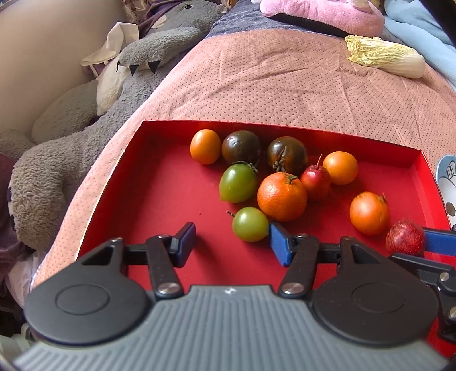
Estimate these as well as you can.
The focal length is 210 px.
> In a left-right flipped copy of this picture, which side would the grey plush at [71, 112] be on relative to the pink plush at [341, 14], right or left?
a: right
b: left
a
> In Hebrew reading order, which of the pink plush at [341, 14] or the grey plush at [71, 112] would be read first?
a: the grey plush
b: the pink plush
b
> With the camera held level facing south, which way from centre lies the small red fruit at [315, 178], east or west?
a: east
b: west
b
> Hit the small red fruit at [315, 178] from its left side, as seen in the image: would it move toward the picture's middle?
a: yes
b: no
b
